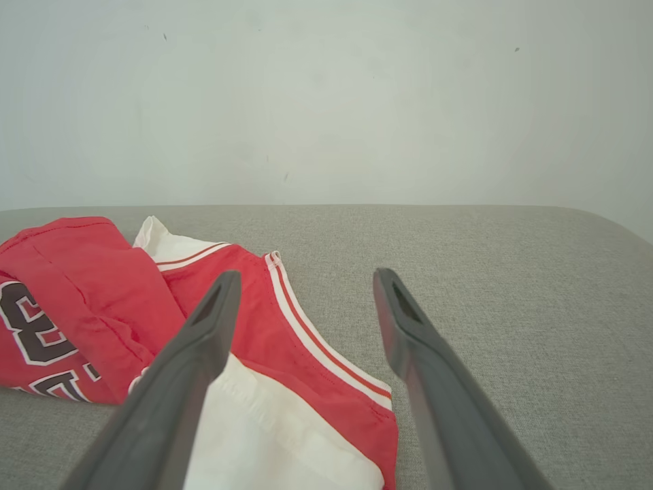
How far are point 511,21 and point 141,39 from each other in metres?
0.594

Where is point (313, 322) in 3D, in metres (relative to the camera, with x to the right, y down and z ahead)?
(-0.010, 0.061, 0.257)

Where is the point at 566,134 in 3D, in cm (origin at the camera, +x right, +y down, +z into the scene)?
(40.2, -18.4, 57.0)

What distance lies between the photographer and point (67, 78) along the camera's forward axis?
61.4 cm

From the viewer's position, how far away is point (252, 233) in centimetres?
39.7

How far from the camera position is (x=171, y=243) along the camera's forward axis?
1.187 ft

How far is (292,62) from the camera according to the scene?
1.871ft

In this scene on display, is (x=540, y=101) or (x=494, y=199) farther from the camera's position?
(x=494, y=199)

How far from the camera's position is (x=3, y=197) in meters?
0.730

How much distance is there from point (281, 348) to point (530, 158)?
1.879ft

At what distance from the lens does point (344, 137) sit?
611mm

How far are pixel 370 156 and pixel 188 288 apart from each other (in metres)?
0.434

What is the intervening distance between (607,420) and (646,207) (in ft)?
2.001

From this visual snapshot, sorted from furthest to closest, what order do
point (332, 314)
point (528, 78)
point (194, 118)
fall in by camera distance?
point (194, 118) → point (528, 78) → point (332, 314)

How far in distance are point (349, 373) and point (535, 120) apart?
0.565m

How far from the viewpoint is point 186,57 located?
58.3cm

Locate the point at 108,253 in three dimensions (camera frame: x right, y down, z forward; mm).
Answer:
(-195, 7, 292)

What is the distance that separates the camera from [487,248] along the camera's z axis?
1.157 feet

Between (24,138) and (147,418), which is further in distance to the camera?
(24,138)

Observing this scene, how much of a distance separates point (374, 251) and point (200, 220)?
9.49 inches

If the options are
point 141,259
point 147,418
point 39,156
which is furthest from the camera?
point 39,156

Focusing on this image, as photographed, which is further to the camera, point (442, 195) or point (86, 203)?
point (86, 203)

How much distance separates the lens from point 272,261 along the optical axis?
298mm
